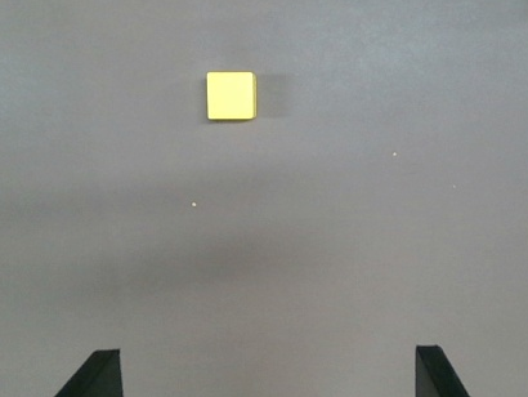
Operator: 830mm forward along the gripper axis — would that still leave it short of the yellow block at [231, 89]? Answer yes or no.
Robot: No.
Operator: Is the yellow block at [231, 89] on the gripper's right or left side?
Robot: Left.
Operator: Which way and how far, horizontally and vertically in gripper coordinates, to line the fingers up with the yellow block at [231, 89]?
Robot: 62mm to the left; 107mm up.
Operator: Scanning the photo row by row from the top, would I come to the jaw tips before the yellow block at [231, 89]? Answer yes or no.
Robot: No.
